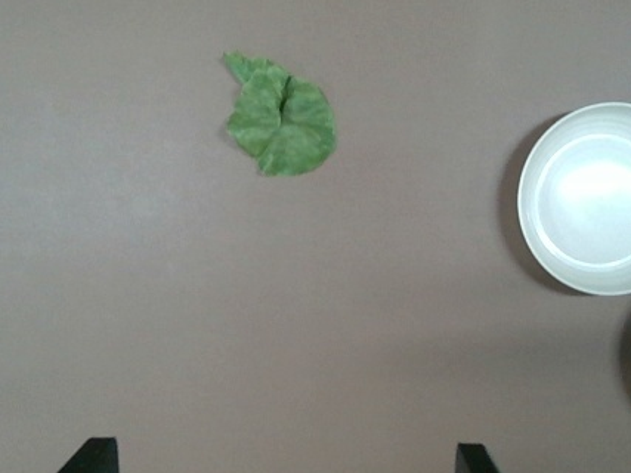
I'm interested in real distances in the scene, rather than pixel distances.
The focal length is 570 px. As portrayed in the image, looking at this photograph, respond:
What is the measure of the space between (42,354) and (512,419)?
0.51 metres

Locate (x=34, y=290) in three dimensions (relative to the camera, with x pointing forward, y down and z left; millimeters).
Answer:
(597, 56, 293)

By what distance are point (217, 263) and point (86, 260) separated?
136mm

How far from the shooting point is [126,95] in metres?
0.59

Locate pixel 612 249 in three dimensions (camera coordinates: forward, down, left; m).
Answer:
(0.605, 0.014, -0.318)

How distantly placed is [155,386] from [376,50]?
421 mm

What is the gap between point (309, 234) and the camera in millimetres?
603

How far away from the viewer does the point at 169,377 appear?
23.72 inches

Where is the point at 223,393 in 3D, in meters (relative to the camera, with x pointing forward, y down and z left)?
(0.604, 0.167, 0.097)

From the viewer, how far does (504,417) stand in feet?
2.01

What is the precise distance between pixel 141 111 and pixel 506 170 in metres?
0.39

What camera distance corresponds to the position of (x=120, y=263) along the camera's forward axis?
0.60 meters

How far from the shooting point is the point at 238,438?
606 millimetres

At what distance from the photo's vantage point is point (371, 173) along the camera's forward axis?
0.60m

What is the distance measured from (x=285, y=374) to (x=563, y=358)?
302 mm

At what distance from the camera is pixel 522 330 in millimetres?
611

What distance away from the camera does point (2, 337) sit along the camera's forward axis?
59.7 centimetres

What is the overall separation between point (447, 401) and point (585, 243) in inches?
8.86
